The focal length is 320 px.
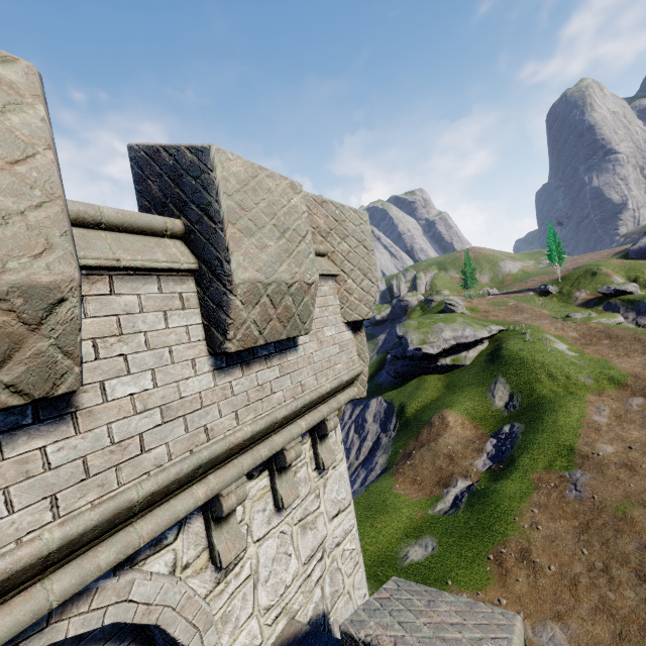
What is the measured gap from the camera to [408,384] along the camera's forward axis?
145ft

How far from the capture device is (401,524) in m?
23.6

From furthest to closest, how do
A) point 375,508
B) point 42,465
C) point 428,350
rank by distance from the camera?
point 428,350
point 375,508
point 42,465

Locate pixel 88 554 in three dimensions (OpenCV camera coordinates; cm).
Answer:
(-158, 156, 217)

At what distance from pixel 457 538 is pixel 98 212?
2519 cm

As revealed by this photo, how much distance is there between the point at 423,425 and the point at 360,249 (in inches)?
1295

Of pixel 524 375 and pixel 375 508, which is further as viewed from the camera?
pixel 524 375

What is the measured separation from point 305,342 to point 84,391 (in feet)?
8.53

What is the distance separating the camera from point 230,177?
2.85 meters

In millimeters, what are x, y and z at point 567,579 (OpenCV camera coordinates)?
(12024, 12619, 15867)

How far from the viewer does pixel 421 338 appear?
42.6 metres

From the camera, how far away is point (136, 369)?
247 centimetres

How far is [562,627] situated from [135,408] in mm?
21163

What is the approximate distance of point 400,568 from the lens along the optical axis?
20.1m

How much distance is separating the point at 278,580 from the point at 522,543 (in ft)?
67.6

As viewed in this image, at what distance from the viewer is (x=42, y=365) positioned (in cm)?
173

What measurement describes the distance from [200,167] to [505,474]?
28.2 m

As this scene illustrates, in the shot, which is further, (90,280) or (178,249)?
(178,249)

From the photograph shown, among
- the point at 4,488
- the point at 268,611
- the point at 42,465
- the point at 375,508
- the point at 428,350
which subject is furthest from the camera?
the point at 428,350

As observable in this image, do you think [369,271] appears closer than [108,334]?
No

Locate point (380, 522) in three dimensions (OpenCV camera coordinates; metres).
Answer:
(4.26, 14.89, 24.12)

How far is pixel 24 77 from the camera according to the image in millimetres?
1679

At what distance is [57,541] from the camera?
6.23ft
